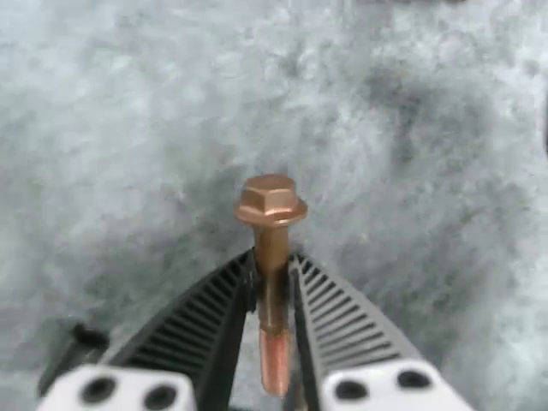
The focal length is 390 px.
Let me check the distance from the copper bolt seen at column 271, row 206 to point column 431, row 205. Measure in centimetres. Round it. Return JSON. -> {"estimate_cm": 7}
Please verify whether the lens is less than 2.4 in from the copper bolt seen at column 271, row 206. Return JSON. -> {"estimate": false}
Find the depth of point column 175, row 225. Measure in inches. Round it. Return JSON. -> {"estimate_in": 6}
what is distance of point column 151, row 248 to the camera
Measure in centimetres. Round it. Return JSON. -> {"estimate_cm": 17}
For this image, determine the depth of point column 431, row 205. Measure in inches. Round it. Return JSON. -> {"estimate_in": 6}
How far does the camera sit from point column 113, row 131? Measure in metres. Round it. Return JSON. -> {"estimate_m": 0.16}
